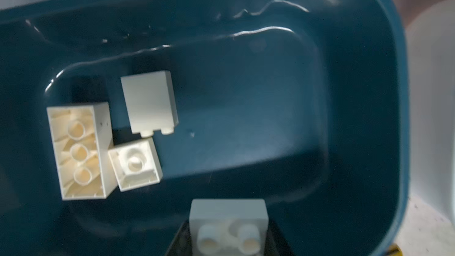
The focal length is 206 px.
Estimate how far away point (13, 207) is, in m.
0.139
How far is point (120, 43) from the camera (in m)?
0.152
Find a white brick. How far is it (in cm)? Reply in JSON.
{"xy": [228, 218], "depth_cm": 8.2}
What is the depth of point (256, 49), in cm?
16.0
